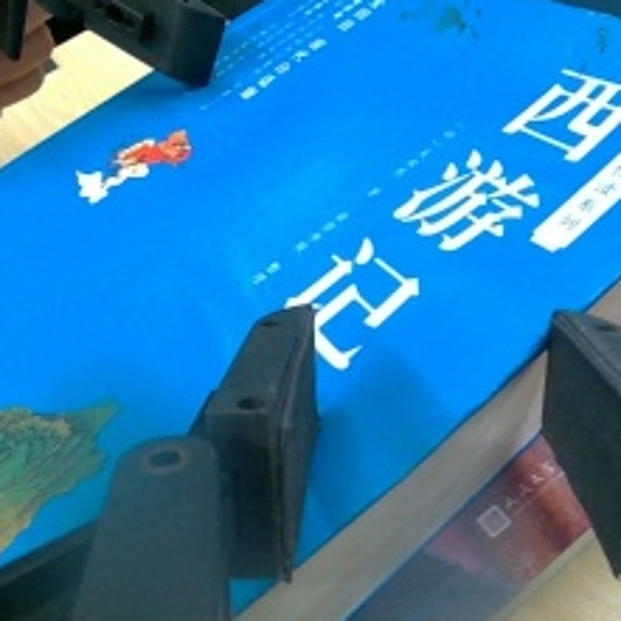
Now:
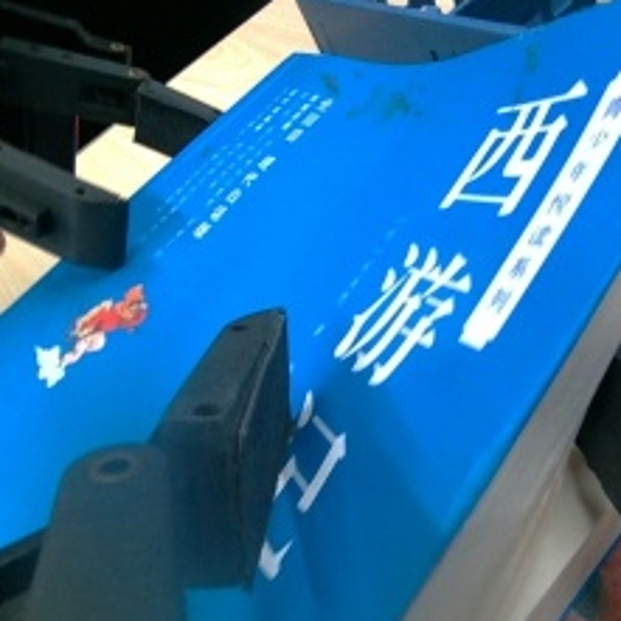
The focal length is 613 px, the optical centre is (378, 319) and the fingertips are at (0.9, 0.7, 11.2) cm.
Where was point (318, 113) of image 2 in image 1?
[371, 9]
